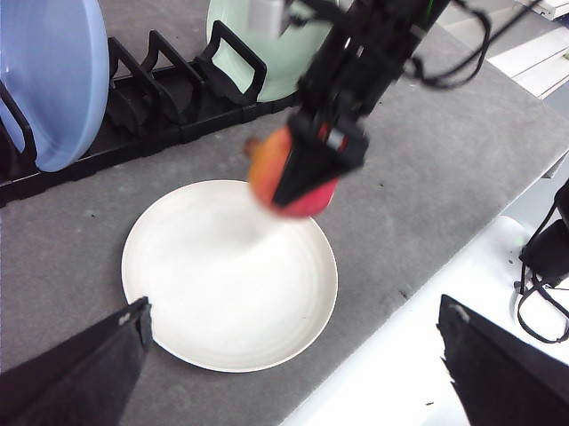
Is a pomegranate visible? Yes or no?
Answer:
yes
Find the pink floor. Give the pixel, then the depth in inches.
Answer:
not in this picture
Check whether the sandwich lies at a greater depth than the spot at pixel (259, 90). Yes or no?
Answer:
not in frame
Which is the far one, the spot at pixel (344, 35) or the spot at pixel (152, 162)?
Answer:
the spot at pixel (152, 162)
